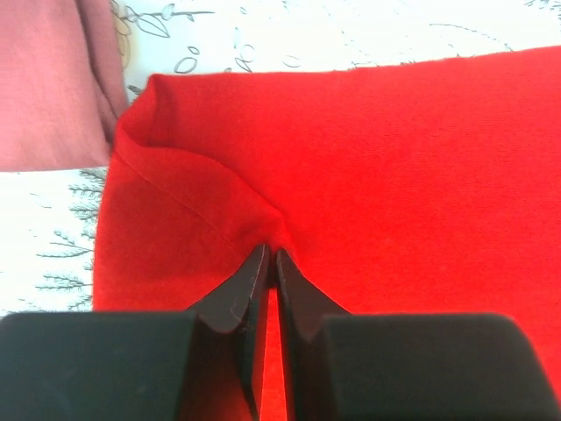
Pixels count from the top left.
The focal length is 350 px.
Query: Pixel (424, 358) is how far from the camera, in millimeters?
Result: 31 mm.
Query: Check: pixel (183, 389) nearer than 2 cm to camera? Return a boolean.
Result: false
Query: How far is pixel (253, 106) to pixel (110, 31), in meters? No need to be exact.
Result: approx 0.06 m
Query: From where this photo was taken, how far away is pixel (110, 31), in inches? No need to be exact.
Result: That's 5 in.
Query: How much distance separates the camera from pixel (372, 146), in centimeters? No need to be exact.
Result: It's about 14 cm away.
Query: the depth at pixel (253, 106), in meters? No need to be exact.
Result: 0.13 m, roughly.
